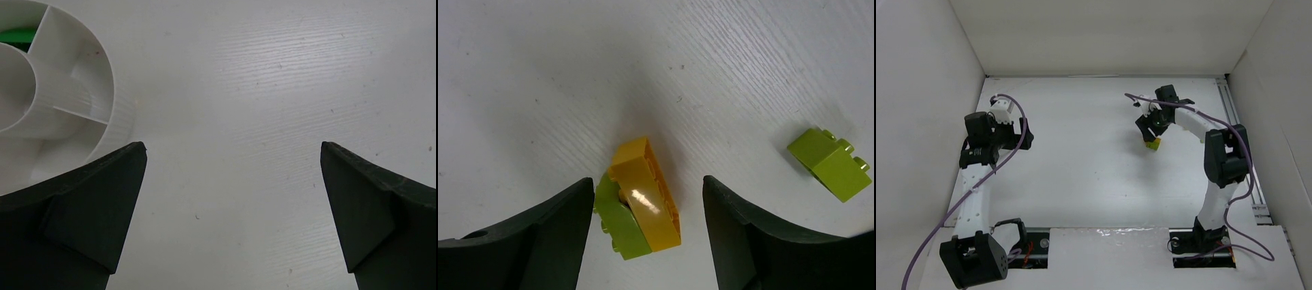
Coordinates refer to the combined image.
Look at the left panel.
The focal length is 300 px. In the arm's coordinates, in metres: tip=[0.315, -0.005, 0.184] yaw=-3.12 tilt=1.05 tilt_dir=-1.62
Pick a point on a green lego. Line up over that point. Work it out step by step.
Green lego: pixel (16, 37)
Going straight down, the gripper lands at: (218, 155)
Offset right in the picture ≈ -0.175 m
Offset up in the picture ≈ 0.100 m
Picture right, in the arm's axes = (cos(yaw), sin(yaw)) = (cos(-3.12), sin(-3.12)) = (-1.000, -0.022)
Picture up, in the arm's axes = (-sin(yaw), cos(yaw)) = (0.022, -1.000)
Move = offset right * picture right + offset up * picture up = -0.175 * (-1.000, -0.022) + 0.100 * (0.022, -1.000) = (0.177, -0.096) m
Goal = tip + move = (0.315, -0.005) + (0.177, -0.096) = (0.492, -0.101) m
Distance to move = sqrt(0.177^2 + (-0.096)^2) = 0.201 m
Lined up before the move (within 0.02 m)? 0.201 >= 0.02, so no
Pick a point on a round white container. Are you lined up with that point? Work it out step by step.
Round white container: pixel (98, 93)
Going straight down, the gripper lands at: (218, 155)
Offset right in the picture ≈ -0.119 m
Offset up in the picture ≈ 0.061 m
Picture right, in the arm's axes = (cos(yaw), sin(yaw)) = (cos(-3.12), sin(-3.12)) = (-1.000, -0.022)
Picture up, in the arm's axes = (-sin(yaw), cos(yaw)) = (0.022, -1.000)
Move = offset right * picture right + offset up * picture up = -0.119 * (-1.000, -0.022) + 0.061 * (0.022, -1.000) = (0.120, -0.058) m
Goal = tip + move = (0.315, -0.005) + (0.120, -0.058) = (0.435, -0.063) m
Distance to move = sqrt(0.120^2 + (-0.058)^2) = 0.133 m
Lined up (within 0.02 m)? 0.133 >= 0.02, so no
